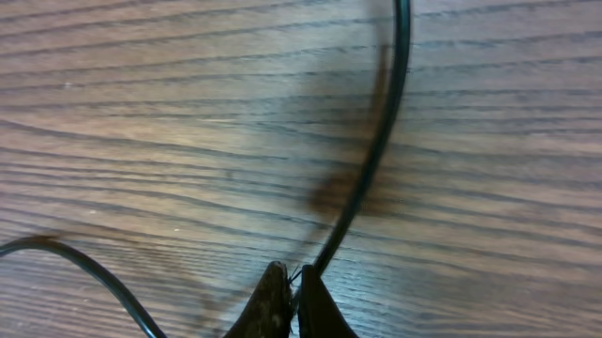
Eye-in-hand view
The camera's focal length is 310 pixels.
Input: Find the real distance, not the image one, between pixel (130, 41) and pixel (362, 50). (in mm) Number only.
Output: 91
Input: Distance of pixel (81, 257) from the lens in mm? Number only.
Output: 142
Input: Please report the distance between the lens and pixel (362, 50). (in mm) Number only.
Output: 108
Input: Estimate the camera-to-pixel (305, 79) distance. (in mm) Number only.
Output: 113
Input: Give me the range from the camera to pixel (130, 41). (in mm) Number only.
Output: 120
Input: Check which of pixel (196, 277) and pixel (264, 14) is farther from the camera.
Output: pixel (196, 277)
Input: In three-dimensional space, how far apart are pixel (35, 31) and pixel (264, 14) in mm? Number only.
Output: 98
